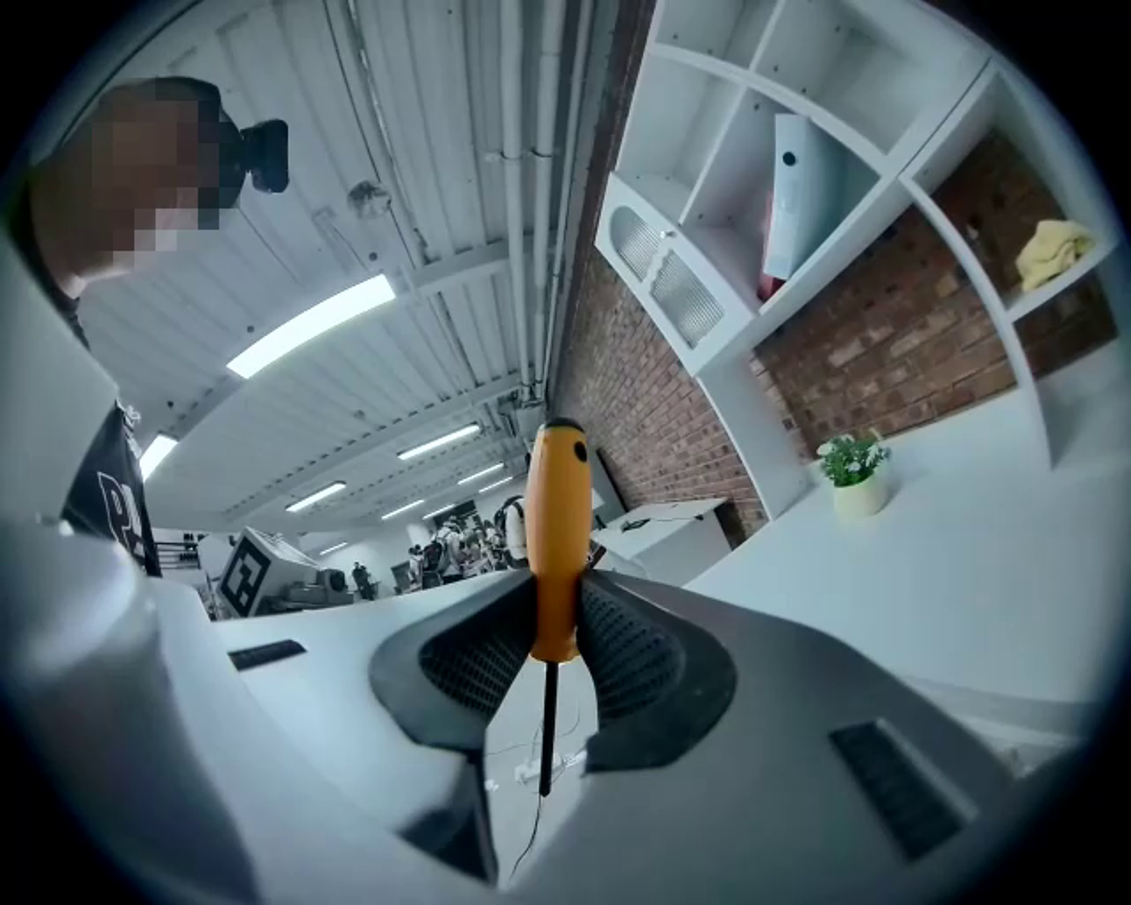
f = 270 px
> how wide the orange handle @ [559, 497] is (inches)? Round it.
I'd estimate 1 inch.
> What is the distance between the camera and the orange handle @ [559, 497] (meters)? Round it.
Its depth is about 0.10 meters.
